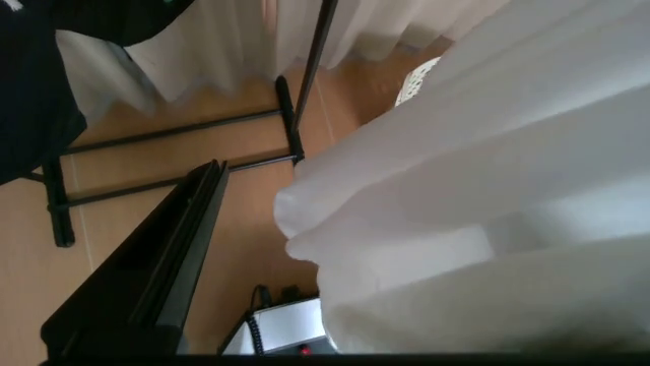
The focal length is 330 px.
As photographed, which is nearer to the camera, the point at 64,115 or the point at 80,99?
the point at 64,115

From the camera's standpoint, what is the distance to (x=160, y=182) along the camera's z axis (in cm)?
106.7

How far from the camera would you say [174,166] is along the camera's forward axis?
1.087 m

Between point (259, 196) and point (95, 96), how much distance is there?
1.917 feet

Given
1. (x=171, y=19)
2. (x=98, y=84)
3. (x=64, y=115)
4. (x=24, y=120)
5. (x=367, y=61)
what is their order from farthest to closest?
(x=367, y=61) > (x=98, y=84) > (x=171, y=19) > (x=64, y=115) > (x=24, y=120)

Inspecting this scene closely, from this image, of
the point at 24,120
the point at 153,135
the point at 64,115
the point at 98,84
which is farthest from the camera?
the point at 153,135

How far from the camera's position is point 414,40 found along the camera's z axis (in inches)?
47.59

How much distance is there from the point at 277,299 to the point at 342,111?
0.685 m

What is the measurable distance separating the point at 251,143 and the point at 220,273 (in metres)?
0.437

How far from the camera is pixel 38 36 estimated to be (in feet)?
1.199

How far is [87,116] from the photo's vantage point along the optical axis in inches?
41.10

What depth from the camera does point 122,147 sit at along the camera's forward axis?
1071 millimetres

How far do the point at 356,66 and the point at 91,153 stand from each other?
0.948 m

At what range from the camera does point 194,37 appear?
84.0cm

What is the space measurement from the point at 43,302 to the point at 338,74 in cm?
117.6

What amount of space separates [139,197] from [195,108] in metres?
0.342

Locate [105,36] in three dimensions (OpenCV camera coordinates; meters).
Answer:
(-0.308, -0.209, 0.476)

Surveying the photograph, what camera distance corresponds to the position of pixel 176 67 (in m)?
0.951

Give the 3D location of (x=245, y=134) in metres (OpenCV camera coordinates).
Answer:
(-0.257, -0.163, 1.143)

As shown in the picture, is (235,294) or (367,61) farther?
(367,61)

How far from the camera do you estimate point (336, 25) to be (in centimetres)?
95.6

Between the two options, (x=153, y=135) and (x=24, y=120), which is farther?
(x=153, y=135)

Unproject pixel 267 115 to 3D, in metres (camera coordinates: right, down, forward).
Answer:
(-0.183, -0.232, 1.158)
